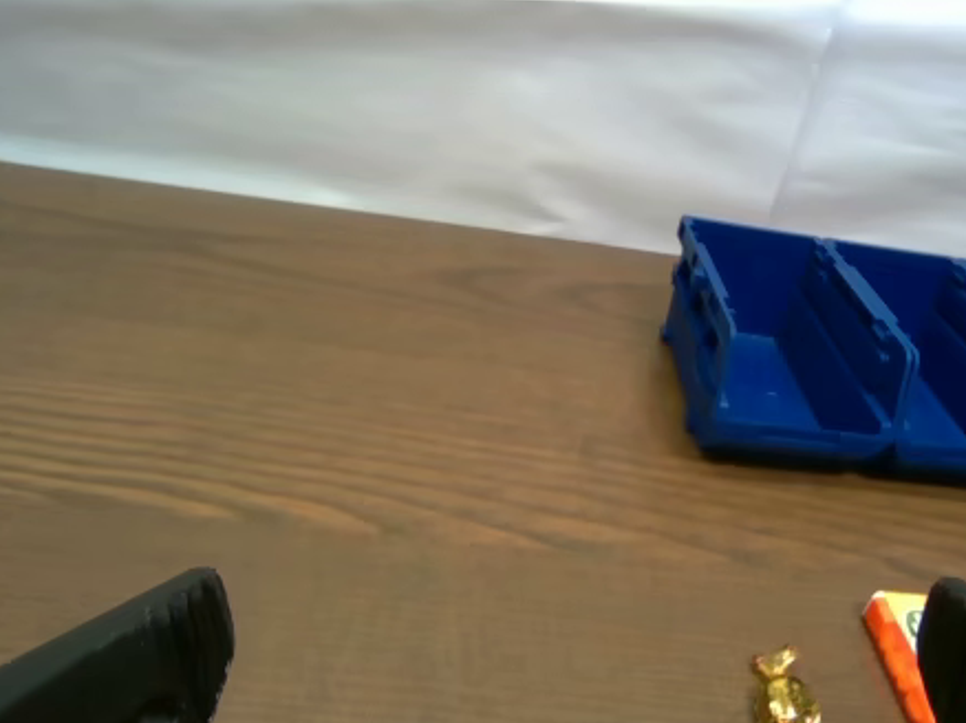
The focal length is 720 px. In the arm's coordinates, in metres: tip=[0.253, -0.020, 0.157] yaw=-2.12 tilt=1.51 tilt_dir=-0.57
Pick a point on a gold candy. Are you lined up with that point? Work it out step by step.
Gold candy: at (784, 699)
Going straight down, the gripper lands: below the picture
Gap right in the picture ~ 0.104 m
Gap up in the picture ~ 0.102 m
Picture right, in the arm's axes = (cos(yaw), sin(yaw)) = (cos(-2.12), sin(-2.12)) = (-0.522, -0.853)
Picture up, in the arm's axes = (-sin(yaw), cos(yaw)) = (0.853, -0.522)
Move = gap right * picture right + gap up * picture up = 0.104 * (-0.522, -0.853) + 0.102 * (0.853, -0.522) = (0.033, -0.142) m
Goal = tip + move = (0.253, -0.020) + (0.033, -0.142) = (0.286, -0.162) m
Distance to move = sqrt(0.033**2 + (-0.142)**2) = 0.146 m
Lined up (within 0.02 m)? 0.146 >= 0.02, so no
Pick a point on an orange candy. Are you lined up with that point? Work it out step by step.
Orange candy: at (900, 633)
Going straight down, the gripper lands: below the picture
Gap right in the picture ~ 0.162 m
Gap up in the picture ~ 0.140 m
Picture right, in the arm's axes = (cos(yaw), sin(yaw)) = (cos(-2.12), sin(-2.12)) = (-0.522, -0.853)
Picture up, in the arm's axes = (-sin(yaw), cos(yaw)) = (0.853, -0.522)
Move = gap right * picture right + gap up * picture up = 0.162 * (-0.522, -0.853) + 0.140 * (0.853, -0.522) = (0.035, -0.211) m
Goal = tip + move = (0.253, -0.020) + (0.035, -0.211) = (0.288, -0.231) m
Distance to move = sqrt(0.035**2 + (-0.211)**2) = 0.214 m
Lined up (within 0.02 m)? 0.214 >= 0.02, so no
